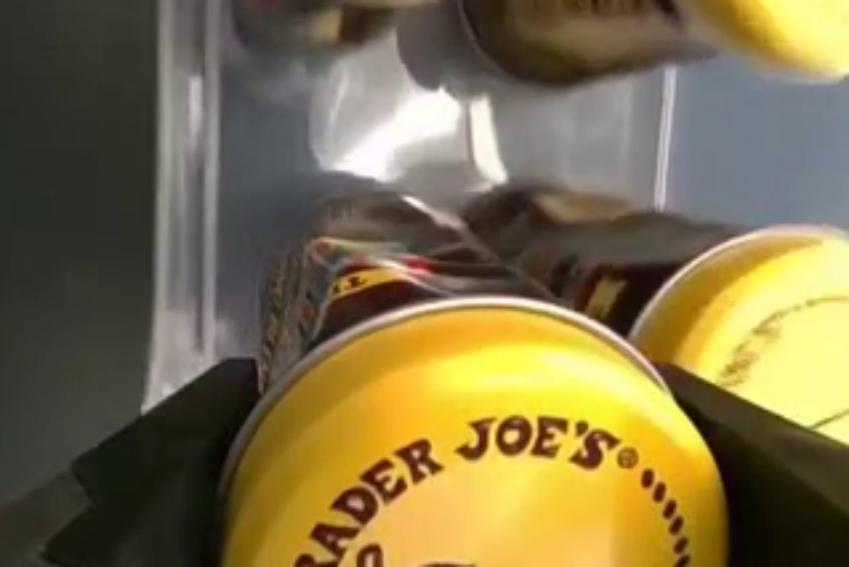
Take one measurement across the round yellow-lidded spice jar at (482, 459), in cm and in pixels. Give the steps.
Real span ≈ 4.5 cm
Edge pixels: (230, 459), (711, 459)
Span in the image = 711 - 230 = 481 px
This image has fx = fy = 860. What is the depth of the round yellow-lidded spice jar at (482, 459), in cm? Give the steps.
Depth = focal length · real span / span in the image = 860 · 4.5 / 481 = 8.0 cm
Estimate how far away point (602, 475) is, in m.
0.077
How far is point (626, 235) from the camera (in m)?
0.152
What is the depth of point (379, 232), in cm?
14.0
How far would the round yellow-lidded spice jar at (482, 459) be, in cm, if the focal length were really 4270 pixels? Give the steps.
Depth = focal length · real span / span in the image = 4270 · 4.5 / 481 = 39.9 cm
